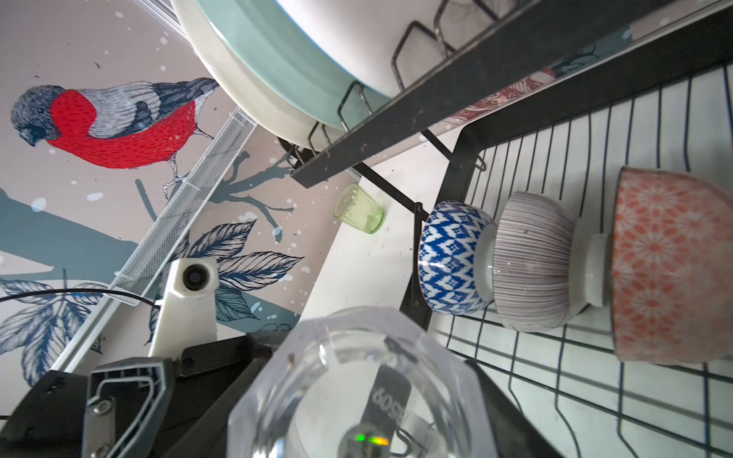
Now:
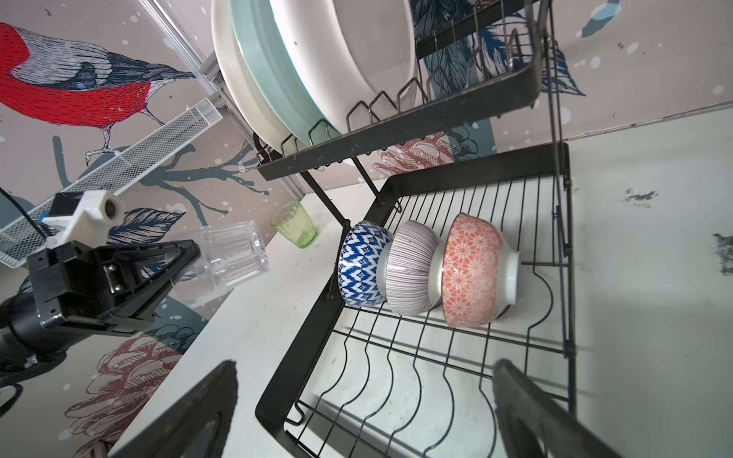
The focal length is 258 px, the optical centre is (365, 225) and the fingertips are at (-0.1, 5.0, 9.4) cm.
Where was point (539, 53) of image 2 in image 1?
out of view
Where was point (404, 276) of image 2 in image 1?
[526, 287]
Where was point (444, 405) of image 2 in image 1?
out of view
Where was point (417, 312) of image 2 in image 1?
[549, 329]
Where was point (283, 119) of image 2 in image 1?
[300, 105]
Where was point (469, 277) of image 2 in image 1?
[679, 298]
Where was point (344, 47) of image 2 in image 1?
out of view
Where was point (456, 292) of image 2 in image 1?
[646, 322]
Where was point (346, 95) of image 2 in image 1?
[385, 24]
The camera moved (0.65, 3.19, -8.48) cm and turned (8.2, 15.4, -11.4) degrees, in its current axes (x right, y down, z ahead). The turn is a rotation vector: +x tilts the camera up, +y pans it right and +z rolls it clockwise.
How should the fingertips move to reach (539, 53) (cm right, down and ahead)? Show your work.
Match in image 1: out of view, so can't triangulate
Depth by eye ≈ 12.8 cm
Right of the camera ≈ 8.7 cm
Down from the camera ≈ -8.0 cm
From the fingertips = (right, down, depth) − fingertips = (8.7, -8.0, 12.8) − (-0.1, 5.0, 9.4) = (8.8, -13.0, 3.4) cm
Between the fingers? no
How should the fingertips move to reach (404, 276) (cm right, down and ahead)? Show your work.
Match in image 1: (526, 287)
Lens distortion: small
With the camera's turn undone = (526, 287) rotated by (-8.2, -15.4, 11.4) degrees = (430, 341)
Shift in y = 341 − 276 = 65 px
Pixels from centre = 341 − 225 = 116 px
Depth = (focal length × move down − pixels from centre × move ahead) / shift = (258 × 3.19 − 116 × (-8.48)) / 65 = (823.02 − (-983.68)) / 65 = 1806.7 / 65 = 27.8 cm
Right of the camera ≈ 4.3 cm
Down from the camera ≈ 5.2 cm
From the fingertips = (right, down, depth) − fingertips = (4.3, 5.2, 27.8) − (-0.1, 5.0, 9.4) = (4.4, 0.2, 18.4) cm
Between the fingers? no
